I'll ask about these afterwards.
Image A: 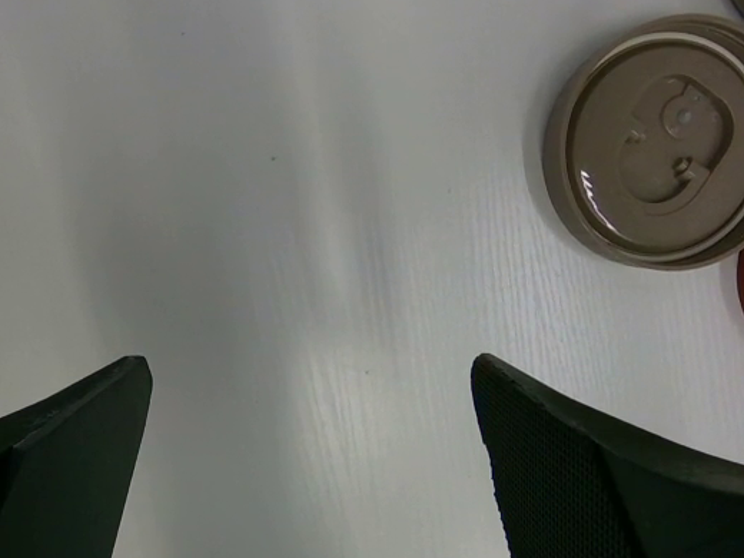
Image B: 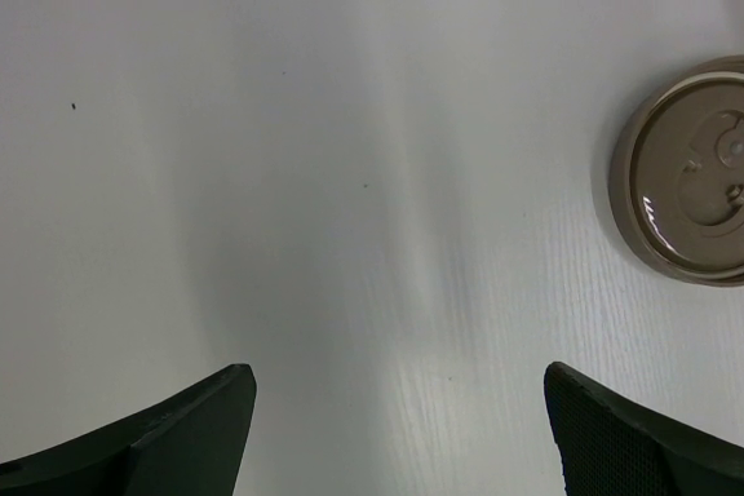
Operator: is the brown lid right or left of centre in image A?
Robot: Right.
